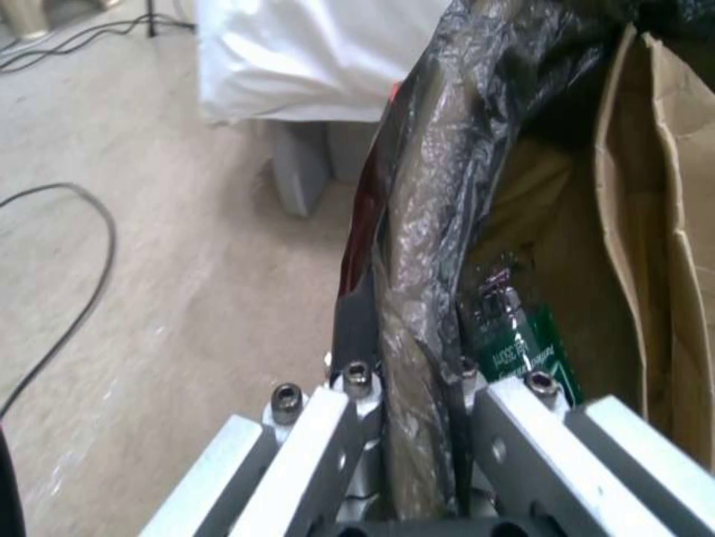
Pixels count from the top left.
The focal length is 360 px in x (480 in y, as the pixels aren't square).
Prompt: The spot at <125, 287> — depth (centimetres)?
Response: 66.7 cm.

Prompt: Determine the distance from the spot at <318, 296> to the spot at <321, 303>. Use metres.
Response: 0.015 m.

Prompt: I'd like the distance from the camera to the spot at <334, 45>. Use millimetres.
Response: 493 mm.

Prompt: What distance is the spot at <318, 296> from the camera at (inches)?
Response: 25.1 in.

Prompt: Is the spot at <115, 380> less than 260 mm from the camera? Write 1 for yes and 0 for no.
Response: 0

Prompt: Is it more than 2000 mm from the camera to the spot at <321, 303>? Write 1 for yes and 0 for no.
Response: 0

